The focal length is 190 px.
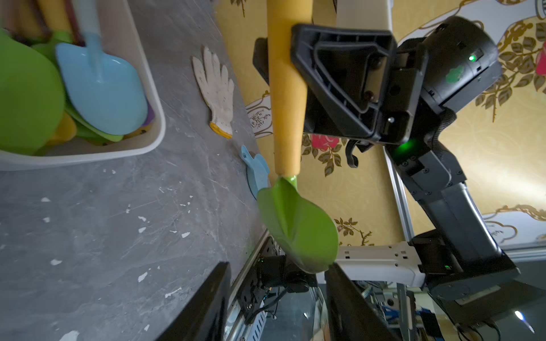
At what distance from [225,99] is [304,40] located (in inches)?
18.29

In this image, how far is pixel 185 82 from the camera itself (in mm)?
404

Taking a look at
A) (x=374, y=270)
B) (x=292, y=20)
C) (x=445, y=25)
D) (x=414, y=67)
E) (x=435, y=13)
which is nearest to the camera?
(x=292, y=20)

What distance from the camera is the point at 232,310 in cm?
35.7

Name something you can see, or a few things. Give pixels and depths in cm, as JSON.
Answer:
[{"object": "blade", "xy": [298, 227], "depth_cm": 13.9}]

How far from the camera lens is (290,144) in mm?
118

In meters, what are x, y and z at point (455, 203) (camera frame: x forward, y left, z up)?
(0.236, -0.227, -0.044)

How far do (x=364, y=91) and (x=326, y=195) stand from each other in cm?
61.3

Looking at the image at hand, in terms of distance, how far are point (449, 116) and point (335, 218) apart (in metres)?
0.58

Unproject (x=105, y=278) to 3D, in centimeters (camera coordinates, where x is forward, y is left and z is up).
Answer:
(20.7, 18.3, -11.5)

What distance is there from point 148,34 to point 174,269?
38.2 cm

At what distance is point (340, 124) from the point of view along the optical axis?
0.13 metres

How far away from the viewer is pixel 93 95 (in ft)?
0.65

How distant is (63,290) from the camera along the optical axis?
0.583 feet

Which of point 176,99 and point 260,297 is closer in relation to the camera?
point 176,99

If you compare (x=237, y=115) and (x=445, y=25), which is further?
(x=237, y=115)

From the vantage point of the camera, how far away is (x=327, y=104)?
120 millimetres

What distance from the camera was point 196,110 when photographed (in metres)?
0.41
